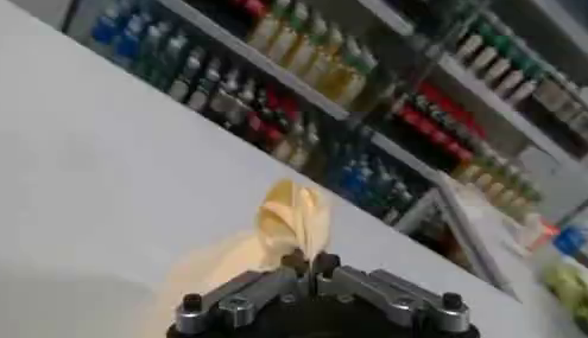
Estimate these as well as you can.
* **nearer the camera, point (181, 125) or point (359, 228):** Point (181, 125).
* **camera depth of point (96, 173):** 383 millimeters.
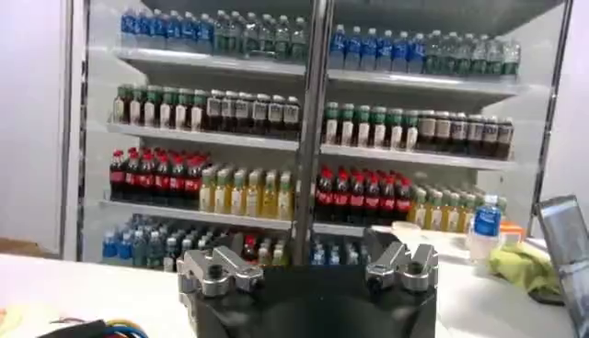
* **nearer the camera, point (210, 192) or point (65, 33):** Point (210, 192).
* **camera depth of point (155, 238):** 1407 millimeters.
